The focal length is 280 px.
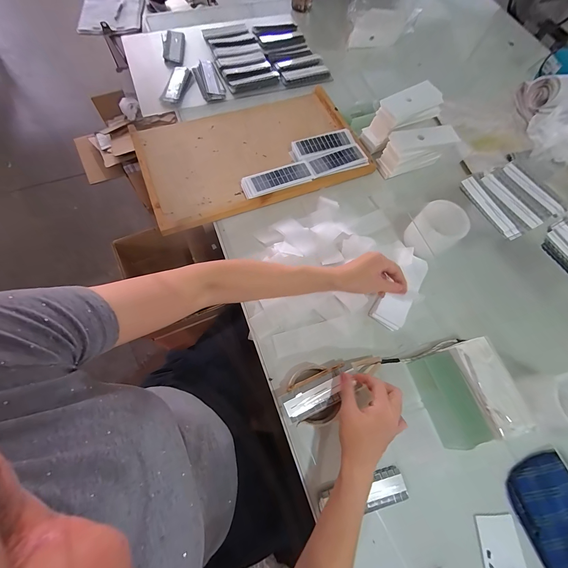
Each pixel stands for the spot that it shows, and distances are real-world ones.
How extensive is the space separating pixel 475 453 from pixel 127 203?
6.044 ft

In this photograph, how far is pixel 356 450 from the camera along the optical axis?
1.147 feet

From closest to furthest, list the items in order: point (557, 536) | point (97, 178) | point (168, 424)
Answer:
1. point (168, 424)
2. point (557, 536)
3. point (97, 178)

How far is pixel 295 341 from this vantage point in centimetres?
49.9

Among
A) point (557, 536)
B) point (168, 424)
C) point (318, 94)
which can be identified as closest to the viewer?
point (168, 424)

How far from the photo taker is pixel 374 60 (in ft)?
3.039

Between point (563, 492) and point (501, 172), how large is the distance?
0.559m

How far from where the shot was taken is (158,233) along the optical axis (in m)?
0.793

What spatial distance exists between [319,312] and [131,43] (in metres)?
0.998

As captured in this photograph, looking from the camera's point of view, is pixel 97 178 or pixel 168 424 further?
pixel 97 178

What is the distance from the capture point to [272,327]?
50.4 centimetres

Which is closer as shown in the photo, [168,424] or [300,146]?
[168,424]

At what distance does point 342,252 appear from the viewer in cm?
55.1

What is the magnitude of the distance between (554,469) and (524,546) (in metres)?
0.121

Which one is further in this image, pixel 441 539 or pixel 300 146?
pixel 300 146

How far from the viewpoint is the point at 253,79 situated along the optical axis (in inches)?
30.26

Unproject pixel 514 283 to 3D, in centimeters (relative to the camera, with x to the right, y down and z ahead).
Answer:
(45.1, 0.0, 54.4)

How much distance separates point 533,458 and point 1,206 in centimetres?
234.5

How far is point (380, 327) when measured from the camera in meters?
0.526

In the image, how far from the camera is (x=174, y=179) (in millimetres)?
611

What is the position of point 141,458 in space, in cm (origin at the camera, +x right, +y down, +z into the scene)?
(-13.0, 15.9, 25.3)

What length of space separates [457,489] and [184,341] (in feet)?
2.318

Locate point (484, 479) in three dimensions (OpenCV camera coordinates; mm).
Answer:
(313, 306, 435)
